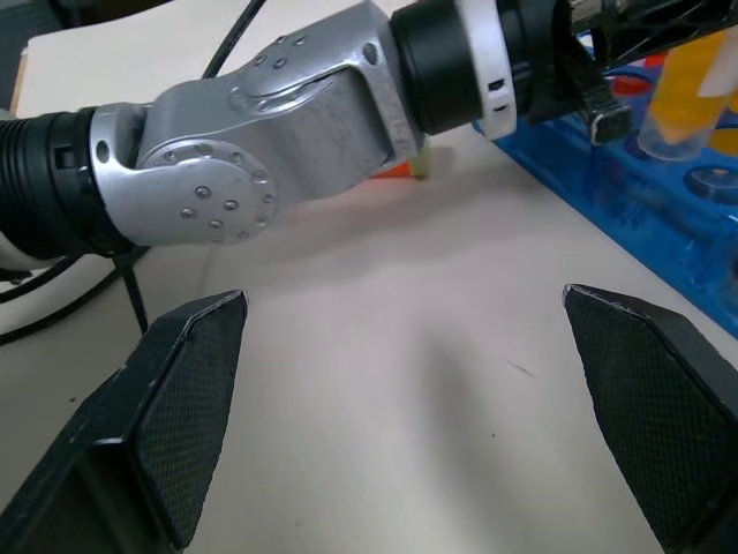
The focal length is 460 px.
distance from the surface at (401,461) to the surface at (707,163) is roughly 18.4 centimetres
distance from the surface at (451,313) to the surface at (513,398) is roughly 5.0 centimetres
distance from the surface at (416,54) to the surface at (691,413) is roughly 13.4 centimetres
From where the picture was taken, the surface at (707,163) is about 19.8 centimetres away.
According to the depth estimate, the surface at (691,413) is 6.3 centimetres from the camera.
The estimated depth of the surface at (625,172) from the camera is 21.7 centimetres.
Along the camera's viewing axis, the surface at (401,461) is 17.5 centimetres out.
